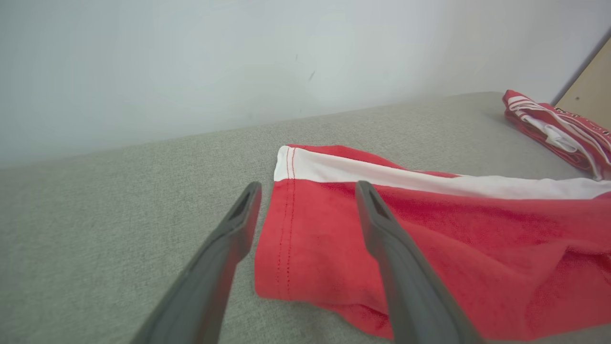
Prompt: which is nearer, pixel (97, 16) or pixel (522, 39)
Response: Pixel (97, 16).

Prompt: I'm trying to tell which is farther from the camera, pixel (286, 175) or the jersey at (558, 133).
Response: The jersey at (558, 133).

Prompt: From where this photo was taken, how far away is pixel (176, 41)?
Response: 31.7 centimetres.

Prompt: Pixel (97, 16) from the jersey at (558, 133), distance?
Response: 63.2 centimetres.

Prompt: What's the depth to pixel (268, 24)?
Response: 35.2 centimetres.

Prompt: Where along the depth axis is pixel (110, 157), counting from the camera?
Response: 23.2 centimetres.

